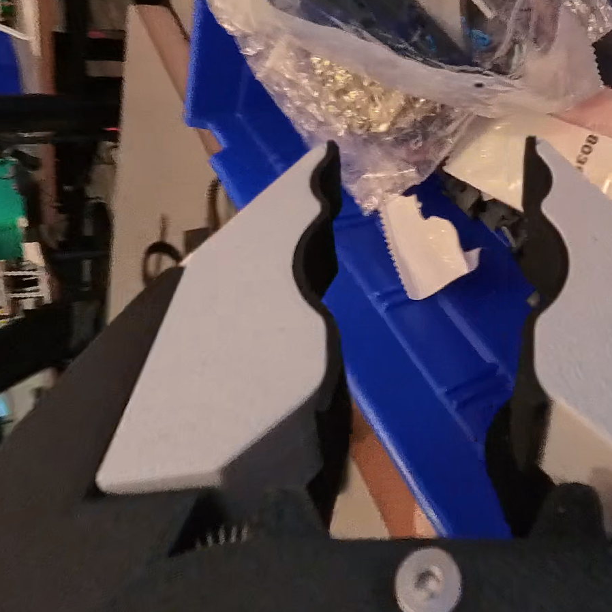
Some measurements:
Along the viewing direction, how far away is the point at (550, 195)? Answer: around 9.9cm
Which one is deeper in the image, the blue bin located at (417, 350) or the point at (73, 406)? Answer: the blue bin located at (417, 350)
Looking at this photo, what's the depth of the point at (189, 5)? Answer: around 52.1cm
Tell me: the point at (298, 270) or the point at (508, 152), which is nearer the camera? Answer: the point at (298, 270)
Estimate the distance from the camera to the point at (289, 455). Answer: around 7.6cm
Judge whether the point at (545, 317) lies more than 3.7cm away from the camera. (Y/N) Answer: Y
